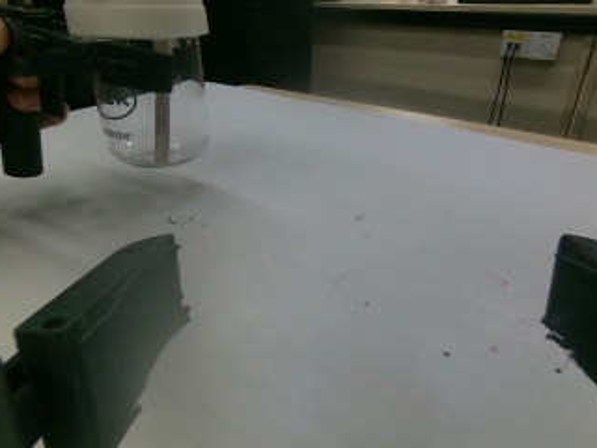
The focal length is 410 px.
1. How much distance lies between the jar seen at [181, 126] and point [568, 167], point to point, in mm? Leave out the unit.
321
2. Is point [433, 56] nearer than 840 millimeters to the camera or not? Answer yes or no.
no
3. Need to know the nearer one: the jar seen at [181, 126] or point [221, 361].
point [221, 361]
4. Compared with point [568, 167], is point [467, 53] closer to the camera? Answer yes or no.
no
